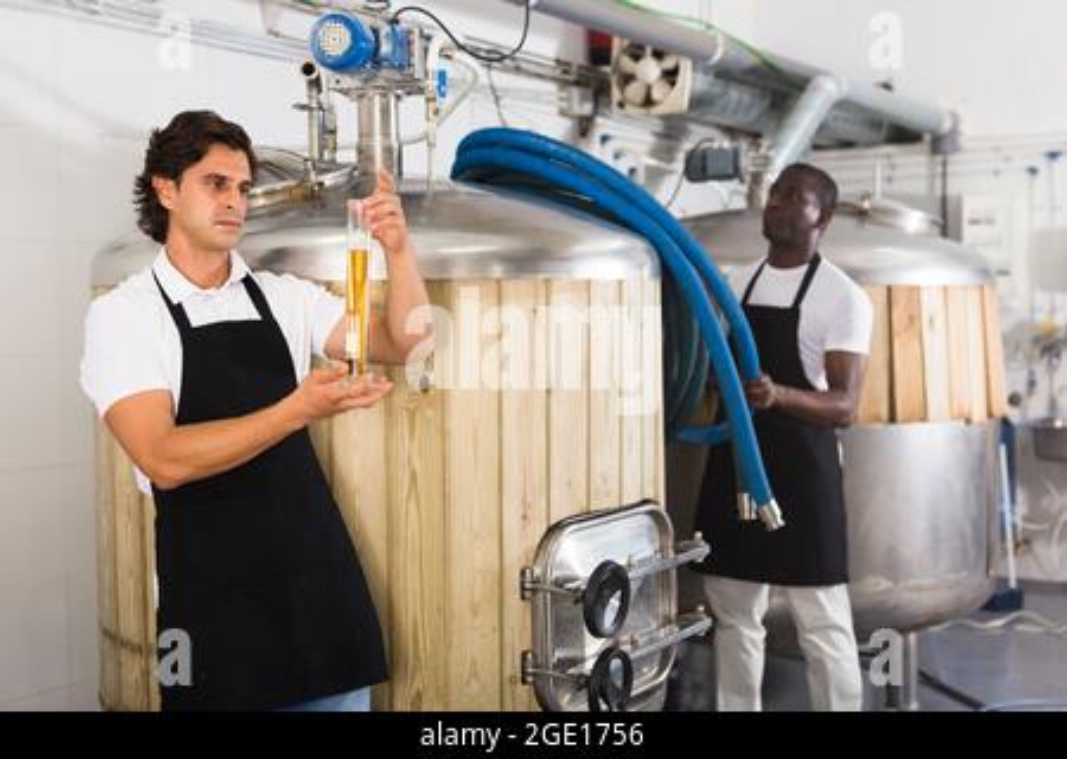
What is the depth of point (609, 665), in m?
1.716
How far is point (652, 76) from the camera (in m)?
3.186
